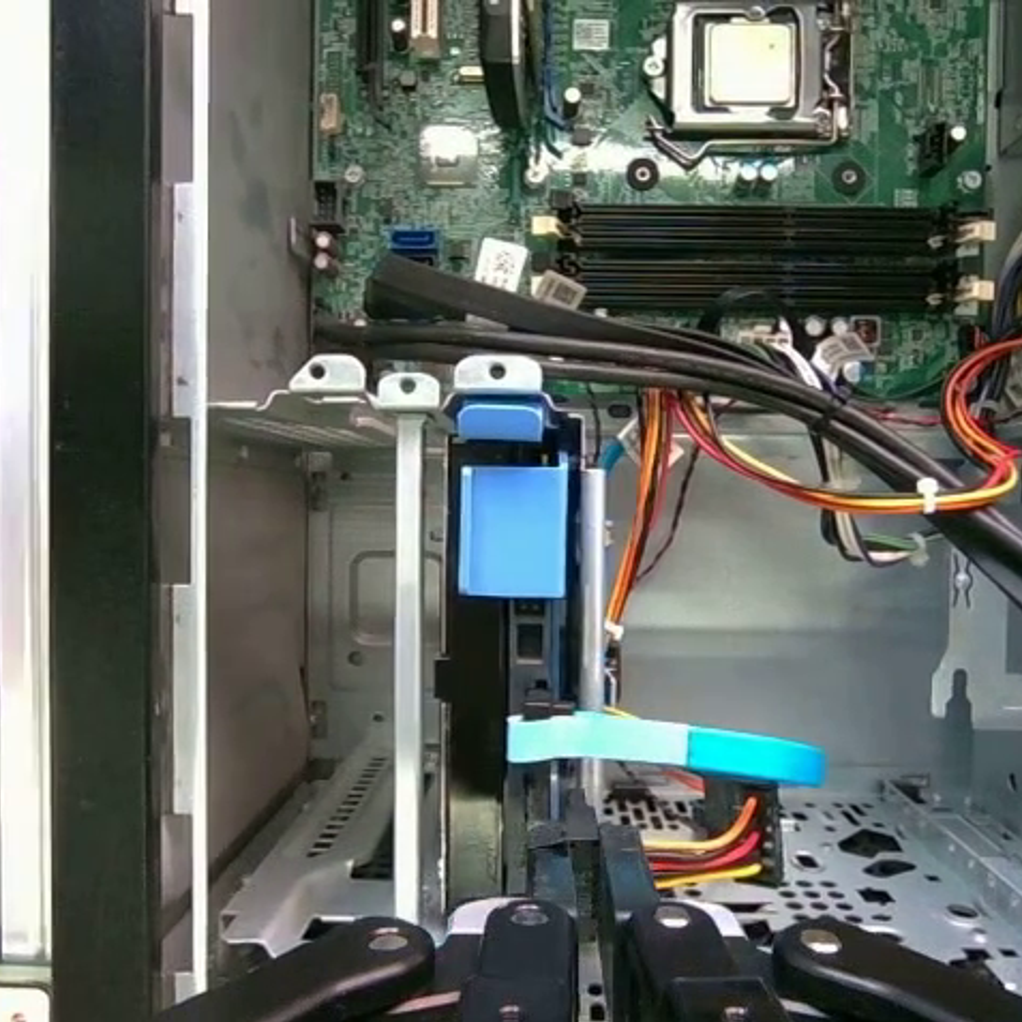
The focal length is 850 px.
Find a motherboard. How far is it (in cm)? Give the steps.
Location: (665, 159)
Edges: (314, 192), (987, 199)
Size in pixels = √((987 - 314)² + (199 - 192)²) = 673 px
True size ≈ 24.3 cm
Depth = focal length × true size / size in pixels = 850 × 24.3 / 673 = 30.7 cm
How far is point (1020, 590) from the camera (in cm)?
22.0
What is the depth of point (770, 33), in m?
0.302
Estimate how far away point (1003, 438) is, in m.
0.285
